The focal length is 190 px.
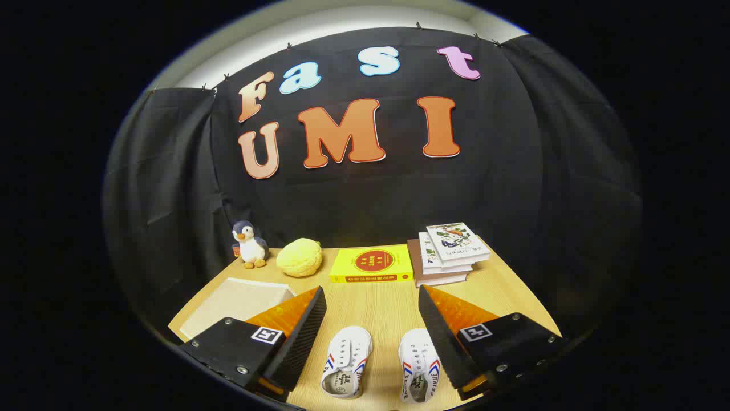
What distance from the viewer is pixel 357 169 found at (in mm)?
778

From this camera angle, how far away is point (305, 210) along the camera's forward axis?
2.867ft

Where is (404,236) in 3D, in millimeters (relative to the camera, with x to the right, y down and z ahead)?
(147, 121, 844)

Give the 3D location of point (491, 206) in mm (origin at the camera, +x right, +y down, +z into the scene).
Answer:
(560, -36, 749)

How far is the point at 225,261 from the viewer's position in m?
0.880

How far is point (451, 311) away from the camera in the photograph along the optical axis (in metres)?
0.096

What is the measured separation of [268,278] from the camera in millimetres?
573

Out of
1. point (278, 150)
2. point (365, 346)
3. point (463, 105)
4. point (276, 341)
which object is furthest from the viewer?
point (278, 150)

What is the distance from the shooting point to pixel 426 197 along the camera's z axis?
77.9 centimetres

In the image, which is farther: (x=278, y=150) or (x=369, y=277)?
(x=278, y=150)

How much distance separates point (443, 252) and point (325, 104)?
0.818m

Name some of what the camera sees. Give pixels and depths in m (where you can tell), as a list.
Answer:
- desk (382, 305): 0.429 m
- toy penguin (249, 244): 0.644 m
- storage box (239, 301)

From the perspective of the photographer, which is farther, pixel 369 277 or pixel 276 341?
pixel 369 277

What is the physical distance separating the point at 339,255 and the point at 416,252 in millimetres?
271

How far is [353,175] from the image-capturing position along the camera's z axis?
31.01 inches

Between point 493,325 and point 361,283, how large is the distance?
0.511 metres

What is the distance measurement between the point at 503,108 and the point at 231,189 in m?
1.566

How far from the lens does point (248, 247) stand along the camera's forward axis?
63.9cm
